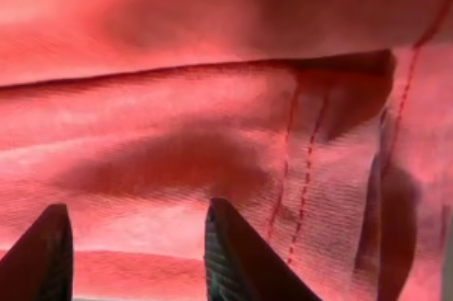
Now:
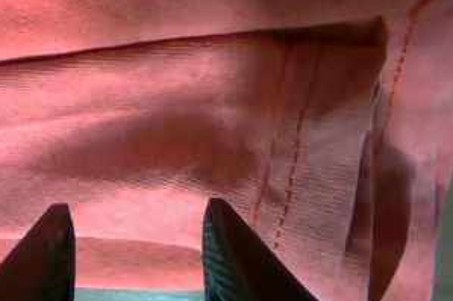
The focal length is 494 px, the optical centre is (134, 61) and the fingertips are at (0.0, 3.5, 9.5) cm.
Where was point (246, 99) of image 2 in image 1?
[260, 122]
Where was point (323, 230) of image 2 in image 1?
[333, 247]
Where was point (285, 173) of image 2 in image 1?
[298, 193]
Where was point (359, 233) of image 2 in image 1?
[368, 251]
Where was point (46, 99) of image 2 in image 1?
[70, 119]
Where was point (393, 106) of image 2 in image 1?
[399, 131]
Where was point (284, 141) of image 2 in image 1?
[296, 162]
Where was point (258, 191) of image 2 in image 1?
[272, 209]
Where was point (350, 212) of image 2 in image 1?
[359, 231]
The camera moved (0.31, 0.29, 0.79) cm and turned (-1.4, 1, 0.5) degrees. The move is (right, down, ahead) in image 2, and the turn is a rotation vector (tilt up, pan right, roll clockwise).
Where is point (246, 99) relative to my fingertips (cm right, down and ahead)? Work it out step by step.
In image 1: (260, 122)
Lens distortion: small
Without the rotation = (260, 122) rotated by (1.4, -1, -0.5) degrees = (251, 108)
Disparity in y = 108 - 99 = 9 px, too small to triangulate
Depth: about 10.7 cm
Right of the camera = (x - centre x) * depth / focal length = (246 - 134) * 10.7 / 494 = 2.4 cm
Down from the camera = (y - centre y) * depth / focal length = (99 - 61) * 10.7 / 494 = 0.8 cm
Offset = (right, down, depth) - fingertips = (2.4, 0.8, 10.7) - (0.0, 3.5, 9.5) = (2.4, -2.7, 1.2) cm
If I closed now, would that point be between the fingertips? no
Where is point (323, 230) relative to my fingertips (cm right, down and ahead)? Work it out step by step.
In image 1: (333, 247)
Lens distortion: small
Without the rotation = (333, 247) rotated by (1.4, -1, -0.5) degrees = (323, 230)
Disparity in x = 323 - 323 = 0 px, too small to triangulate
Depth: about 9.9 cm
Right of the camera = (x - centre x) * depth / focal length = (323 - 134) * 9.9 / 494 = 3.8 cm
Down from the camera = (y - centre y) * depth / focal length = (230 - 61) * 9.9 / 494 = 3.4 cm
Offset = (right, down, depth) - fingertips = (3.8, 3.4, 9.9) - (0.0, 3.5, 9.5) = (3.8, -0.1, 0.4) cm
If I closed now, would that point be between the fingertips? maybe
